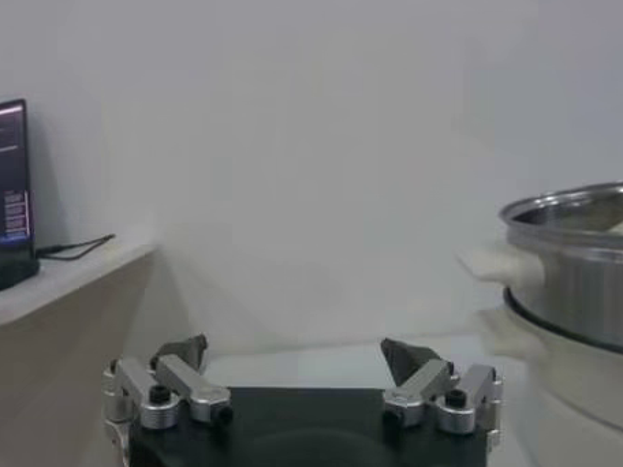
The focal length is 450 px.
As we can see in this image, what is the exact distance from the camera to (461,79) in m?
0.650

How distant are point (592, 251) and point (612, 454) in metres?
0.134

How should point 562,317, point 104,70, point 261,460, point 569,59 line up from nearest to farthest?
point 261,460, point 562,317, point 569,59, point 104,70

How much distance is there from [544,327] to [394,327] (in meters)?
0.386

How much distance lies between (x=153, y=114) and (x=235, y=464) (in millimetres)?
673

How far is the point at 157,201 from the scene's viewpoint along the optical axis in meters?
0.719

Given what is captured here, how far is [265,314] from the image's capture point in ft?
2.367

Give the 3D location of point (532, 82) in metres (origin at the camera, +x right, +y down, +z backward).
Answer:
(0.303, -0.208, -0.641)

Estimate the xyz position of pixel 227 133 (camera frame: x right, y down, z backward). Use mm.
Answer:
(-132, -156, -694)

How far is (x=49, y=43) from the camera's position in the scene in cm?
70.7

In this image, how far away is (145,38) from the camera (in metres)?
0.690

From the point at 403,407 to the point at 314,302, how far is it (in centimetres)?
56.2

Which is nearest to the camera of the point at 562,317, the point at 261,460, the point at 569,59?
the point at 261,460

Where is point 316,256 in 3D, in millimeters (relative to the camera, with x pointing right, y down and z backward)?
(6, 35, -702)

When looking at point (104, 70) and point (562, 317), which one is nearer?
point (562, 317)

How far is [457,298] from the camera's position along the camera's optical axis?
688mm

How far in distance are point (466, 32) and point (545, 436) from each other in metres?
0.523

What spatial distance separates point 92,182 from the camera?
727mm

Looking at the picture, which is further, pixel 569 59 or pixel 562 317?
pixel 569 59

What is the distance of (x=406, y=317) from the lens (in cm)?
69.9

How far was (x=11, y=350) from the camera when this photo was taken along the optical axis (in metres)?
0.779

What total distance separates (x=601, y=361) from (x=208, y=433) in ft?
0.859

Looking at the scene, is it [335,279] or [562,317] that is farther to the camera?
[335,279]
